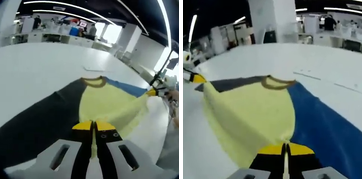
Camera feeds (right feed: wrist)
[request] How far would I have to move to get from the spot at pixel x=330, y=32 to the white pillar at x=273, y=14 in a straight line?
[reply] Approx. 5.0 feet.
[request] From where this photo was taken, how far away is the white pillar at x=273, y=14?
[reply] Approx. 7.3 feet.
[request] the spot at pixel x=269, y=27 further than 4 feet from cam
True or false?
[reply] True.
